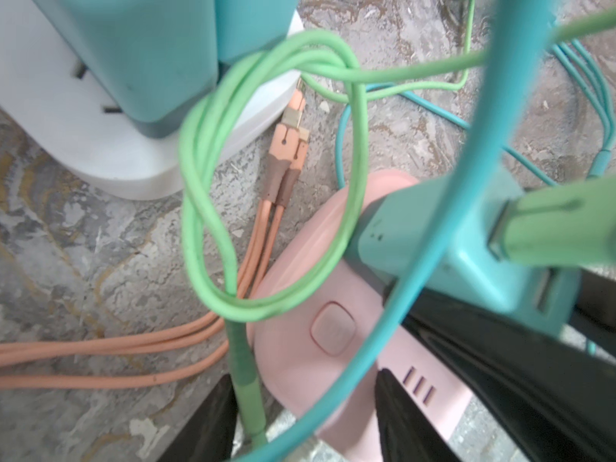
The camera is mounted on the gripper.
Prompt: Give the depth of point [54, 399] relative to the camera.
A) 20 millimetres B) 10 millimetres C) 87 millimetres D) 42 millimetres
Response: C

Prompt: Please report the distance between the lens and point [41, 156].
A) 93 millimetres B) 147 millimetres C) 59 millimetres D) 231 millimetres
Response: A

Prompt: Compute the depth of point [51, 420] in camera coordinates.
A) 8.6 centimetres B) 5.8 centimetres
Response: A

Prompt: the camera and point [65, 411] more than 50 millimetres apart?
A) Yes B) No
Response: A

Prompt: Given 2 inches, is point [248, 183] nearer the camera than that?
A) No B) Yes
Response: A

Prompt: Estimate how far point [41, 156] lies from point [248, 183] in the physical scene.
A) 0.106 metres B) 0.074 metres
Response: B

